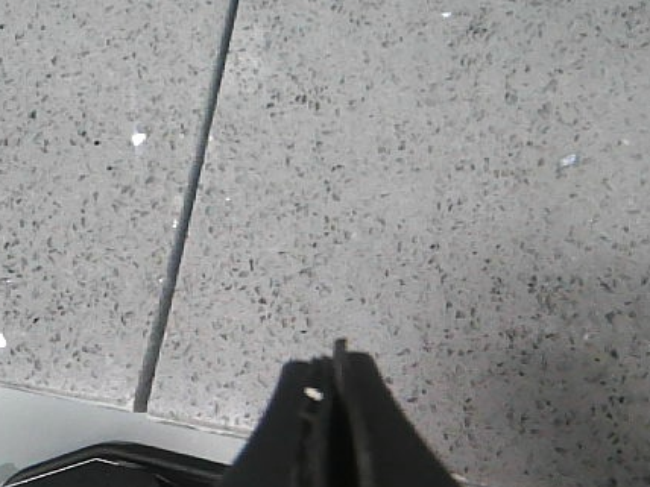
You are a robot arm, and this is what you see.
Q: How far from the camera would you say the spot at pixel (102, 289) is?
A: The camera is 244 mm from the spot at pixel (102, 289).
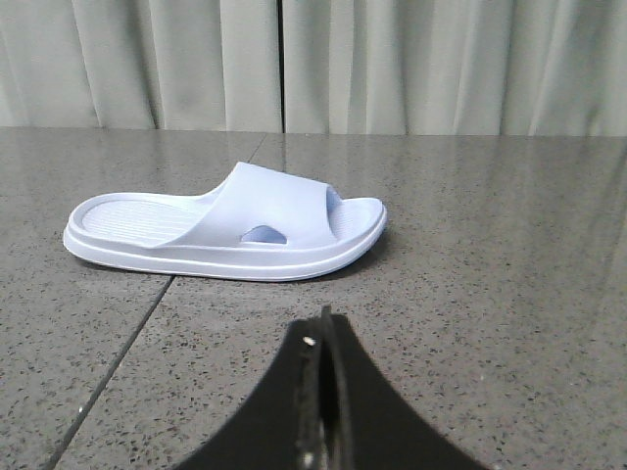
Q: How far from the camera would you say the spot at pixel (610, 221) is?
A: The camera is 424 mm from the spot at pixel (610, 221).
